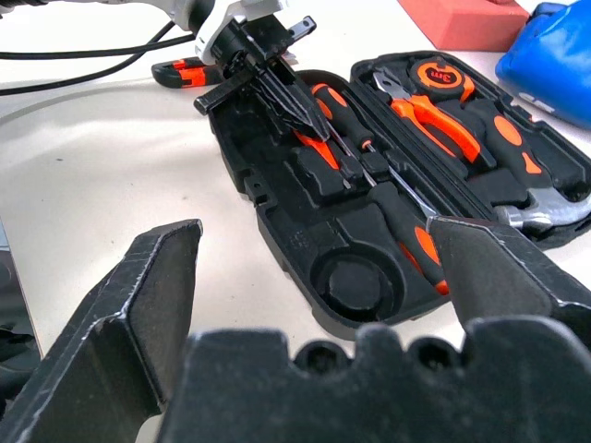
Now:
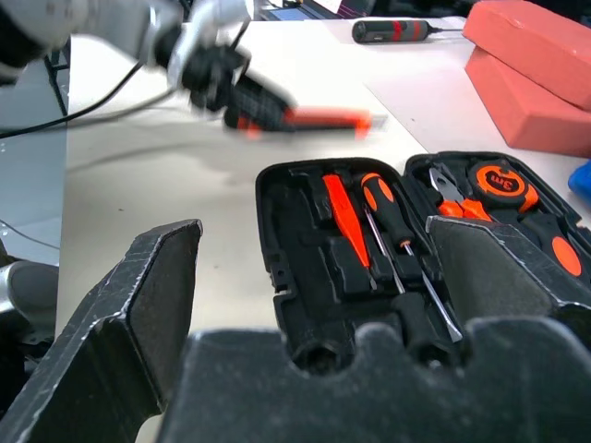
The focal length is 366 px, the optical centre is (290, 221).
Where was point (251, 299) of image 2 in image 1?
[230, 220]
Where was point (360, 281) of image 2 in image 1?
[334, 182]
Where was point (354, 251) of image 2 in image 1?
[321, 157]
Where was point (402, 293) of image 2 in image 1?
[374, 186]
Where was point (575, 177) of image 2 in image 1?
[502, 64]
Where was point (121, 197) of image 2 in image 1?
[57, 146]
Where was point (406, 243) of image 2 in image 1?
[367, 143]
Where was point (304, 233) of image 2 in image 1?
[267, 150]
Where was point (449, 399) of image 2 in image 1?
on the gripper
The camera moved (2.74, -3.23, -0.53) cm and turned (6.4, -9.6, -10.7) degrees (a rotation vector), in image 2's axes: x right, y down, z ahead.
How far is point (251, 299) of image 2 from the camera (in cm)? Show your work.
In image 1: (230, 220)
Lens distortion: small
Without the rotation = (230, 220) rotated by (-6.4, 9.6, 10.7) degrees = (289, 255)
Shift in y = 255 − 299 = -44 px
Pixels from centre = 255 − 221 = 34 px
Depth = (focal length × move down − pixels from centre × move ahead) / shift = (366 × (-3.23) − 34 × (-0.53)) / (-44) = (-1182.18 − (-18.02)) / (-44) = -1164.16 / (-44) = 26.5 cm
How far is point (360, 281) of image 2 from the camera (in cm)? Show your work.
In image 1: (334, 182)
Lens distortion: small
Without the rotation = (334, 182) rotated by (-6.4, 9.6, 10.7) degrees = (400, 237)
Shift in y = 237 − 281 = -44 px
Pixels from centre = 237 − 221 = 16 px
Depth = (focal length × move down − pixels from centre × move ahead) / shift = (366 × (-3.23) − 16 × (-0.53)) / (-44) = (-1182.18 − (-8.48)) / (-44) = -1173.7 / (-44) = 26.7 cm
